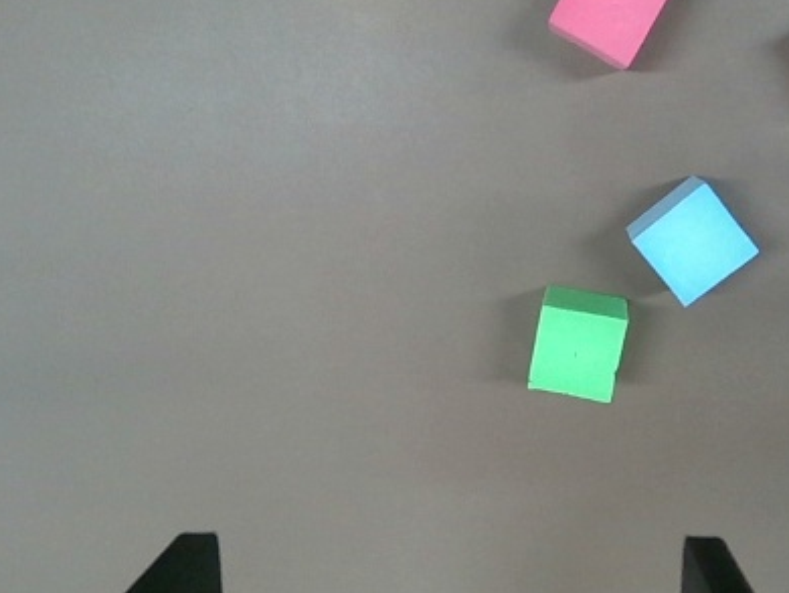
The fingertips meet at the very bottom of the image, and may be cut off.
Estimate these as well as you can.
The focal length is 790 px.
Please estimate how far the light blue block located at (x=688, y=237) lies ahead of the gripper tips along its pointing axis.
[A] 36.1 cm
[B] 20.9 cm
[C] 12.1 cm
A
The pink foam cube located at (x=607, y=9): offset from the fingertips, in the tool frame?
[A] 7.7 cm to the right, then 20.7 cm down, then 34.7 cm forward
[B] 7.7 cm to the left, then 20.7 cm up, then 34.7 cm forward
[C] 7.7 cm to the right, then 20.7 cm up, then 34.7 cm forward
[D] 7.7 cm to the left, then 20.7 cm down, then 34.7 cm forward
C
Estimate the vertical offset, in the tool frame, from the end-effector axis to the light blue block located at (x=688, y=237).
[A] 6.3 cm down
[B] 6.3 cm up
B
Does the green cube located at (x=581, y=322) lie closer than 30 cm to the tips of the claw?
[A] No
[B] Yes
A
